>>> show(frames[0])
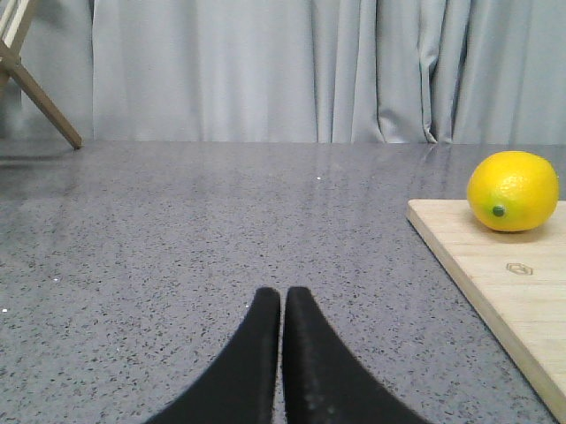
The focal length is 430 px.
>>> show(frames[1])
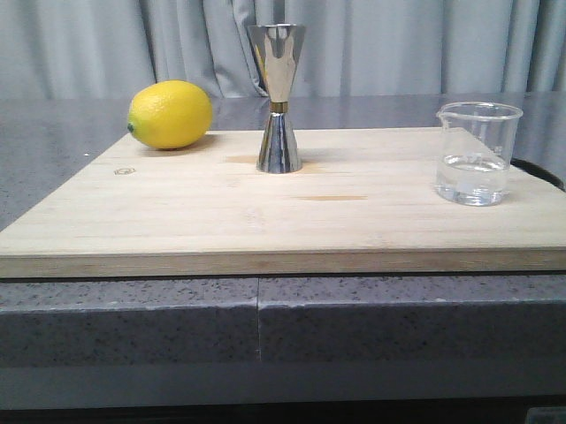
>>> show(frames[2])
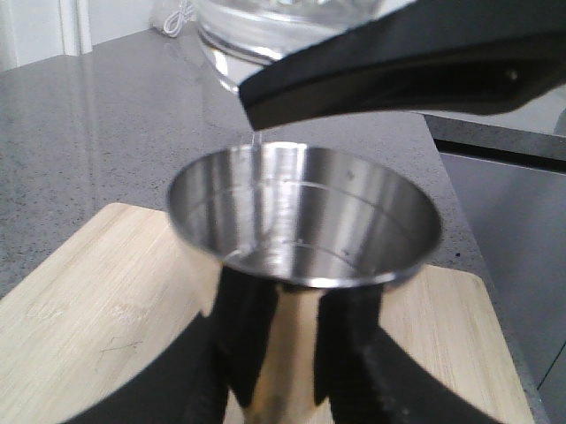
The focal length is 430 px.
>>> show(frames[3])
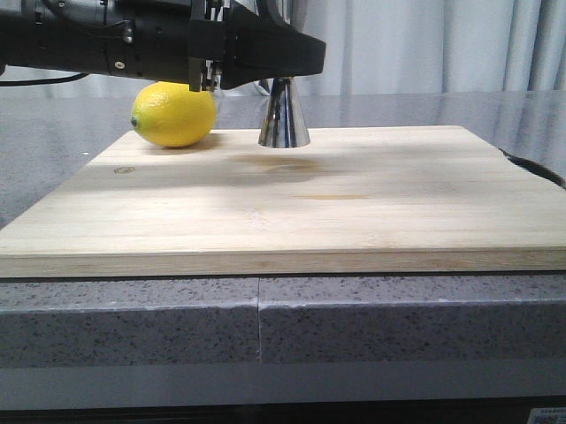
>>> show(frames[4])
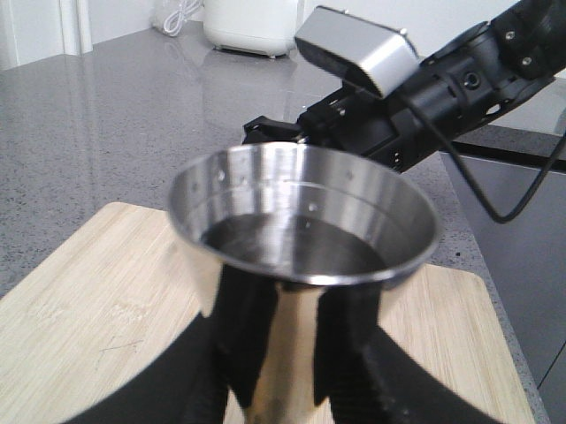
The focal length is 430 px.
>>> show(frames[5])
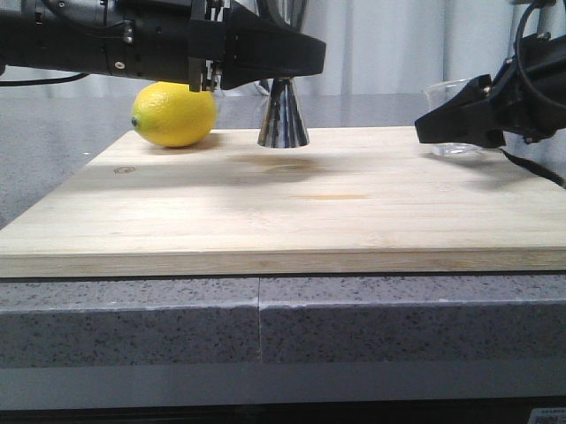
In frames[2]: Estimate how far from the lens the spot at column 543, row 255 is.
81.5 cm
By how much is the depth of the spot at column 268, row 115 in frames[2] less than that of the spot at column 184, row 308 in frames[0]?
19.2 cm
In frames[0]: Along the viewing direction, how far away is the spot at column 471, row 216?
39.6 cm
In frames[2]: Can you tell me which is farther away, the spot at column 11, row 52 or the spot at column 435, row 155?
the spot at column 11, row 52
